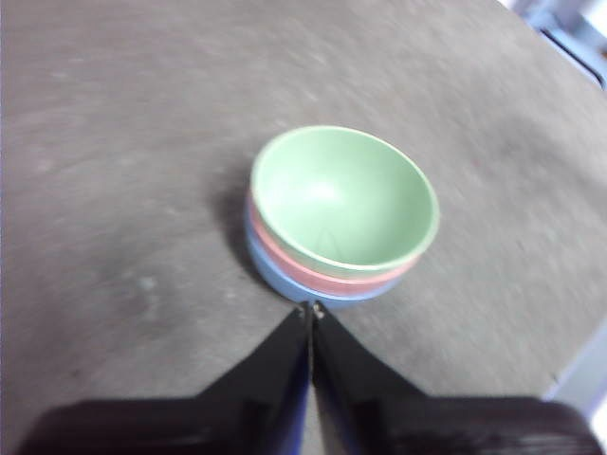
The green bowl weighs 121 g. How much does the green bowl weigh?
The green bowl weighs 121 g.
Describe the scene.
A stack of pastel bowls, with green on top, pink in the middle and blue at the bottom, sits on a dark, mottled grey surface. Dark, blurry gripper parts show at the bottom edge, and out-of-focus bluish objects are partly visible at the right.
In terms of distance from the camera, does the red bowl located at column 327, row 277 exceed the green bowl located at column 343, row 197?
No.
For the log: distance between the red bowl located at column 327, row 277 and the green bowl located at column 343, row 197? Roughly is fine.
149 mm.
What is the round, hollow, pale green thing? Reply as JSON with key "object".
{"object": "bowl"}
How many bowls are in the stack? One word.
Three
